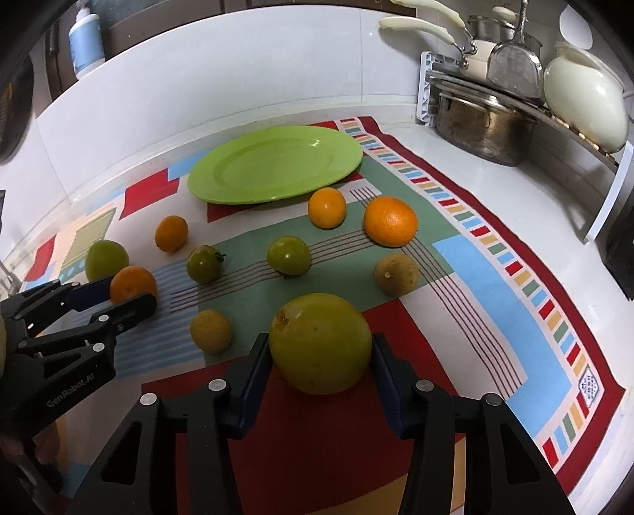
Compared with the point at column 329, row 176, is the yellow-green apple near column 320, row 343 closer to the camera?
Answer: yes
Compared with the point at column 283, row 132, is the point at column 335, row 243 closer to the camera?
Answer: yes
Compared with the point at column 402, row 330, is the point at column 462, row 174 closer to the camera?
Answer: no
